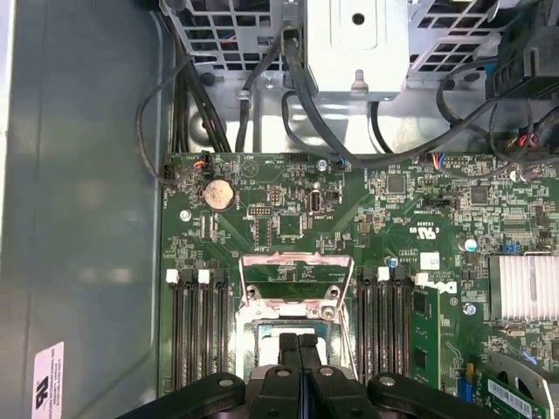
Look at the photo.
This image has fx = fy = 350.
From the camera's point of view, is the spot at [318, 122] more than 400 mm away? no
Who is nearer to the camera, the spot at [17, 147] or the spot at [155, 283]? spot at [17, 147]
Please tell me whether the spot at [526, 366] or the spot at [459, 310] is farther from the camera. spot at [459, 310]
